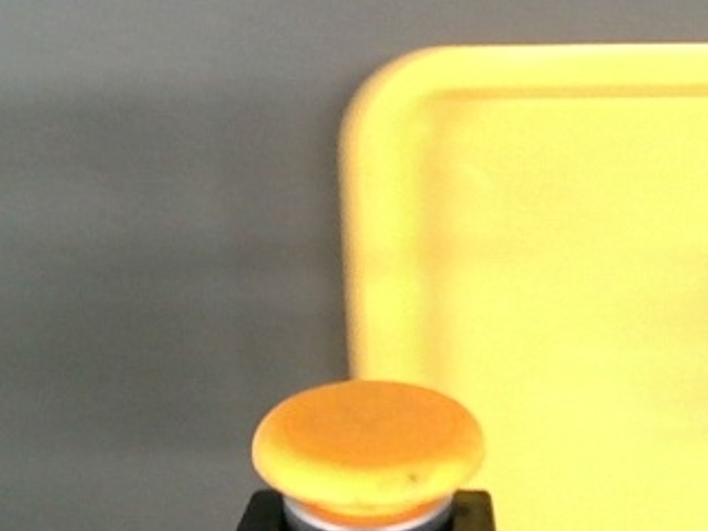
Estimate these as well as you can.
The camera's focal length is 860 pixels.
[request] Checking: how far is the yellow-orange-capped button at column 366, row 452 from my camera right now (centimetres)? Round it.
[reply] Approx. 14cm.
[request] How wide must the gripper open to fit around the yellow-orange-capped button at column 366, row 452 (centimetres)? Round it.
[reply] Approx. 4cm.
